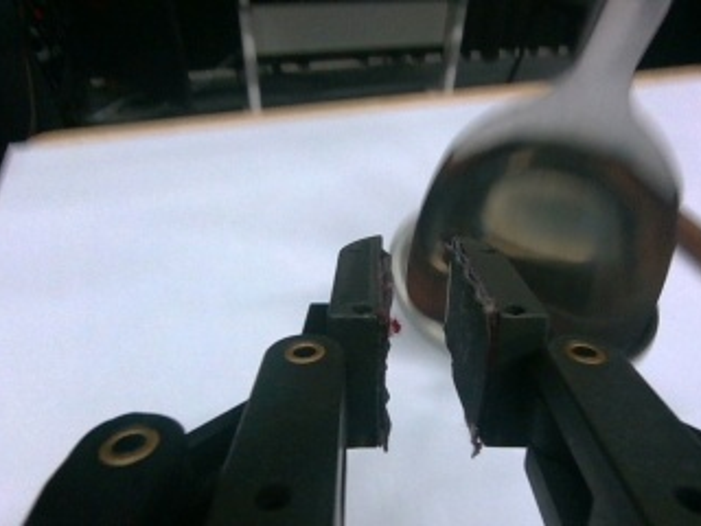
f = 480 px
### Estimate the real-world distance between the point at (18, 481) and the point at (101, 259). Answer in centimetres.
12

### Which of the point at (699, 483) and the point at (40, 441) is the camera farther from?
point at (40, 441)

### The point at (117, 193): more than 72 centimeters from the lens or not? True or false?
false

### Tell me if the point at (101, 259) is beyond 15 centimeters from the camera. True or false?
true

